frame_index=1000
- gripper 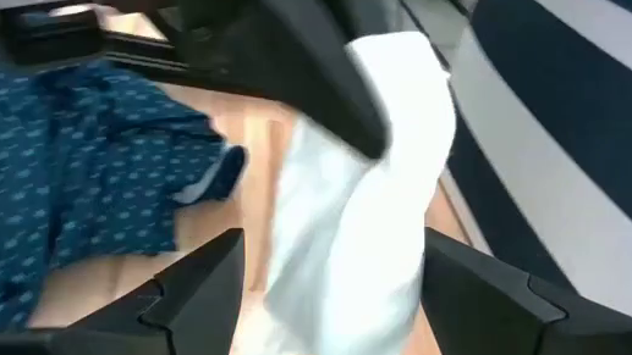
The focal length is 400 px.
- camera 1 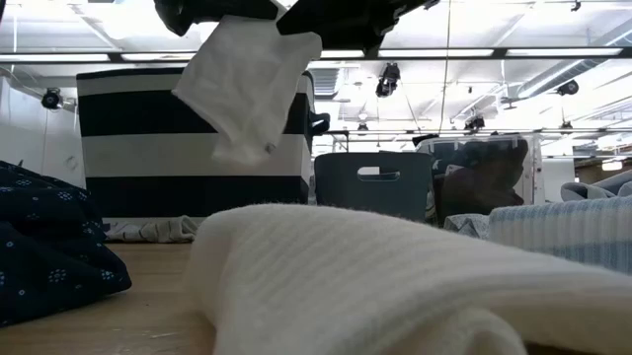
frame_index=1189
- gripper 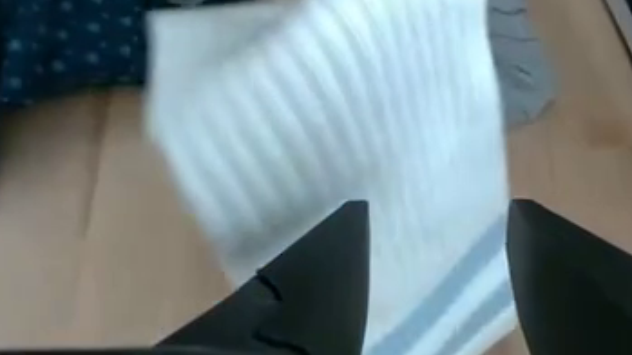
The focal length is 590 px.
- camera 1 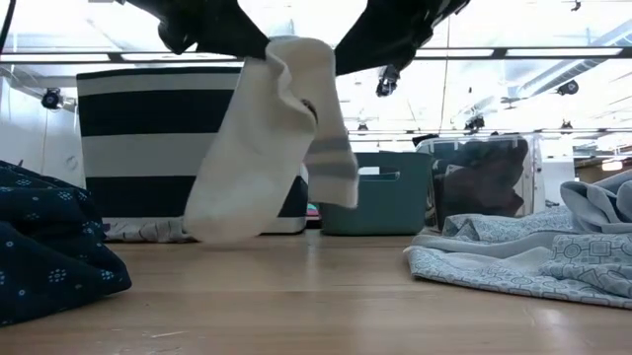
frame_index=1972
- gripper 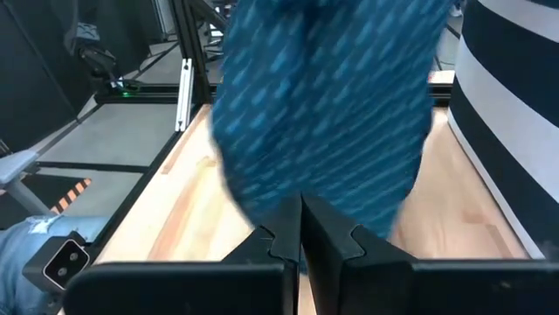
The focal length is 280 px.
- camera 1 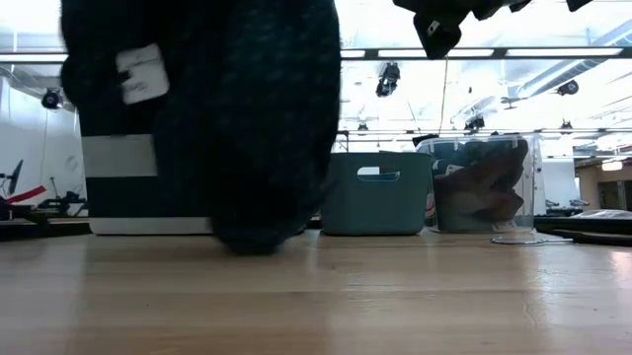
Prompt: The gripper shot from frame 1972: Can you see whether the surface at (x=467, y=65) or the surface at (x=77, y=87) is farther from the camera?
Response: the surface at (x=77, y=87)

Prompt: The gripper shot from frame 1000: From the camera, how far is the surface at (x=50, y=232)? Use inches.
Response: 9.7 inches

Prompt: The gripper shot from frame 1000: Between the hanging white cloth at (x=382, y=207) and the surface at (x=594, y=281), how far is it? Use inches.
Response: 9.5 inches

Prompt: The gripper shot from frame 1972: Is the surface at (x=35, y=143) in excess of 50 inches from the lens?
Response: yes

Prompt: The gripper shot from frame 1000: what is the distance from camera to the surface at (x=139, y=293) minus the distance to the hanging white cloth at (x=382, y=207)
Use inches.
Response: -0.9 inches

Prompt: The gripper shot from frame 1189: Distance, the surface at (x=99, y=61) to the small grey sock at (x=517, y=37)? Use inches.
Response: 9.3 inches

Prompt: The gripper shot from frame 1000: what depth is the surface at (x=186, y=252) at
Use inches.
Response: 12.6 inches

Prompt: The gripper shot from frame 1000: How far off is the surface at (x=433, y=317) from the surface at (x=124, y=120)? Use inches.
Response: 11.6 inches

